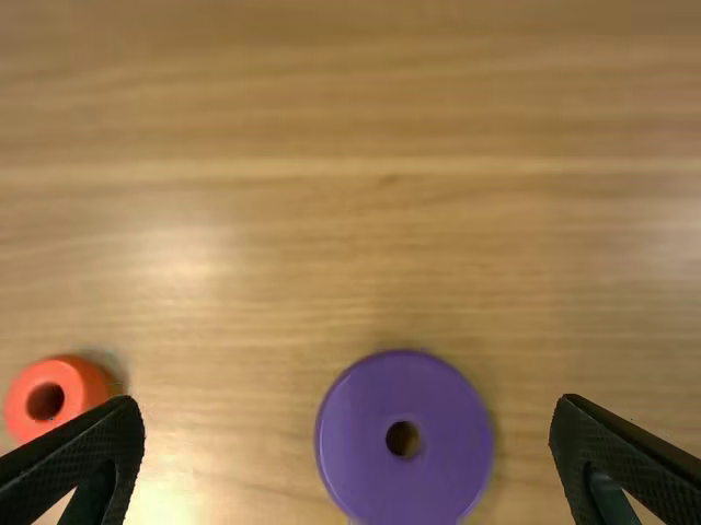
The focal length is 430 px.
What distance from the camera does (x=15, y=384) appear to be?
0.193 meters

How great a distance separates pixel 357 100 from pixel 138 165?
135 mm

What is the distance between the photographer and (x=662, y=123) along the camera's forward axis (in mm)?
238

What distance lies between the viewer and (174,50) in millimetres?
271

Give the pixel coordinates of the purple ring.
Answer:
(356, 451)

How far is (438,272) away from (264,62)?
0.170 meters

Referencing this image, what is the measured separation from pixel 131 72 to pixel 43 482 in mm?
270

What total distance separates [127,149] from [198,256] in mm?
85

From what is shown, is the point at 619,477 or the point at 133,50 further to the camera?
the point at 133,50

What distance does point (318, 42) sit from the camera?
26.7 centimetres

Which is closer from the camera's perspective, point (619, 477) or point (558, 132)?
point (619, 477)

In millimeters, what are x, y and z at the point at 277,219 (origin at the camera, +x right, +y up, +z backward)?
(-36, 25, -232)

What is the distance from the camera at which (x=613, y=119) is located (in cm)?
24.0

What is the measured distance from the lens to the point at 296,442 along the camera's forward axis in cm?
19.8

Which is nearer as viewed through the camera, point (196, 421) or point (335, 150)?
point (196, 421)

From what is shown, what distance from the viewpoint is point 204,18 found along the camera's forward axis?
27.8 centimetres

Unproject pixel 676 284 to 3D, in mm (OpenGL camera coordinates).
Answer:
(166, -10, -210)

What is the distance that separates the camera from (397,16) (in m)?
0.270
